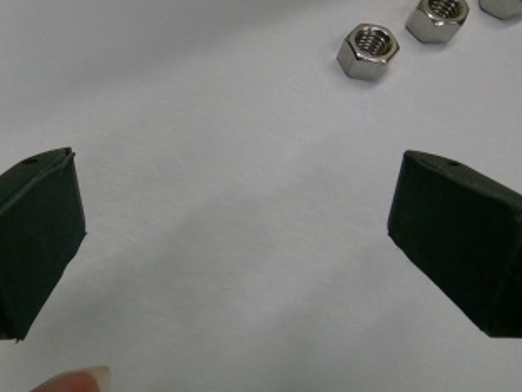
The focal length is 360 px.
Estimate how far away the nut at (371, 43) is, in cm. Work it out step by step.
True size ≈ 2.4 cm
Edges: (351, 75), (383, 26)
Size in the image = sqrt((383 - 351)^2 + (75 - 26)^2) = 59 px
Distance from the camera = focal length * true size / size in the image = 360 * 2.4 / 59 = 14.6 cm
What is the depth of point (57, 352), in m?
0.119
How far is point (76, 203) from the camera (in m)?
0.091
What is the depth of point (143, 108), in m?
0.154
